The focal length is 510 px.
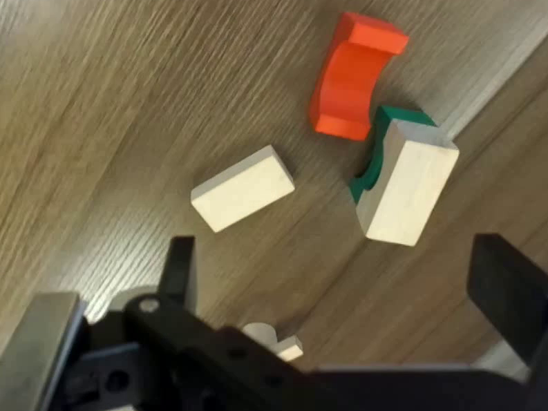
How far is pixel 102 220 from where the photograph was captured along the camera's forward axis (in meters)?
0.33

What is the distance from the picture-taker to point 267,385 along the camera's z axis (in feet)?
0.27

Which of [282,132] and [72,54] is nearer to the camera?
[72,54]

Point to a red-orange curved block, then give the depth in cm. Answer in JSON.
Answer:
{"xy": [348, 83], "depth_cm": 28.5}

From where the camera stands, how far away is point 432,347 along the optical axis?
0.43 metres

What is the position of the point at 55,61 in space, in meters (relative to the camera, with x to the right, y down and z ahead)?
(-0.120, -0.079, 0.271)

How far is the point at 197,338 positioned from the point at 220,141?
0.22 meters

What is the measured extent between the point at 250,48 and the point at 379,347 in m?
0.27

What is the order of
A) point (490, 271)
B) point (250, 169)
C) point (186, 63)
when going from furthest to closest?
point (250, 169) > point (186, 63) > point (490, 271)

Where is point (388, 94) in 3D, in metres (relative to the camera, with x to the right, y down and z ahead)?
(0.067, -0.066, 0.303)

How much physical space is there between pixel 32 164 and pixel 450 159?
0.801 ft

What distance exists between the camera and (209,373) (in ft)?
0.29

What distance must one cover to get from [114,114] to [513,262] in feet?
0.75

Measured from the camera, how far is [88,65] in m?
0.28

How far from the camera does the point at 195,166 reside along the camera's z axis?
0.32 metres

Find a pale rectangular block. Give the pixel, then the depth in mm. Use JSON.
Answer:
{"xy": [243, 189], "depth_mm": 312}

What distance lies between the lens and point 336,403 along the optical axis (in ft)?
0.25

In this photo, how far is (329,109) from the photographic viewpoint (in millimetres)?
281
